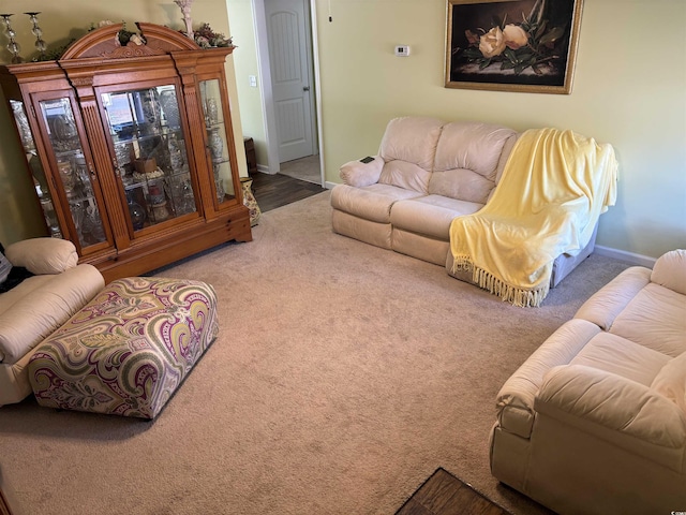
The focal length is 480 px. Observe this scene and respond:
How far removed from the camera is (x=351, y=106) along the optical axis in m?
5.14

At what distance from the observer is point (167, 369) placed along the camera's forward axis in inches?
94.7

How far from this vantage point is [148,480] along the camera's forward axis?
2082 millimetres

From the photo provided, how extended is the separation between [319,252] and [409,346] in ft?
4.92

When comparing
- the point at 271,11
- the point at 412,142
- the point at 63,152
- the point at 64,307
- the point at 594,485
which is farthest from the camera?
the point at 271,11

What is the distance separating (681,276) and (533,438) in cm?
132

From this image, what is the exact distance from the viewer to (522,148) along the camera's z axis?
3.66 meters

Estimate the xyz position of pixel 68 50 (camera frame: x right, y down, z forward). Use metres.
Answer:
(-1.67, -1.25, 2.95)

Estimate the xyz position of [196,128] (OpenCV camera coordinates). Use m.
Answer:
(-1.15, -1.01, 3.80)

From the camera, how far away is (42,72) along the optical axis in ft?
9.47

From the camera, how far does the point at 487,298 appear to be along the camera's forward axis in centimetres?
332

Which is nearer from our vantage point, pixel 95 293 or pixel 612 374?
pixel 612 374

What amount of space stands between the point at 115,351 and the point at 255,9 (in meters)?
4.65

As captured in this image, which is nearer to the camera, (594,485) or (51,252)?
(594,485)

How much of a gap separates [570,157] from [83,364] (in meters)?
3.29

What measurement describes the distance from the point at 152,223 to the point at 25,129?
3.35 ft

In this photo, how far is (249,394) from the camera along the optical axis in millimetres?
2555

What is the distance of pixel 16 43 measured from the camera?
10.2ft

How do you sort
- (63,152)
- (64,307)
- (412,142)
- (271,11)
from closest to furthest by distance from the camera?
(64,307), (63,152), (412,142), (271,11)

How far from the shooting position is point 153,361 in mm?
2295

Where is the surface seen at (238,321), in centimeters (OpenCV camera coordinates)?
(-69, 42, 320)

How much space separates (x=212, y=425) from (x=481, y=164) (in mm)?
2789

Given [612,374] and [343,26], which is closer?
[612,374]
